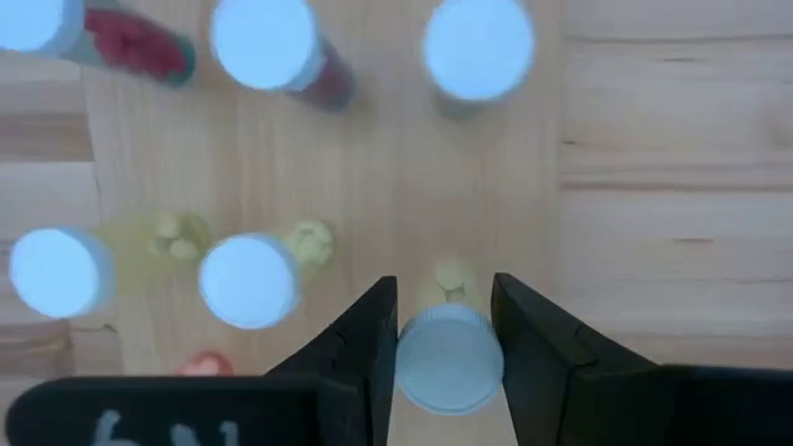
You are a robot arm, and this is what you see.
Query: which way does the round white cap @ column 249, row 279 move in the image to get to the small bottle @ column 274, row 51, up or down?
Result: up
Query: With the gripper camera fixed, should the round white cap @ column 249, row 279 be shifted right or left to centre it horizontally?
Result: right
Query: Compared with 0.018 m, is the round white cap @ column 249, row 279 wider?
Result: yep
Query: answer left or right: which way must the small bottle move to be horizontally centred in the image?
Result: right
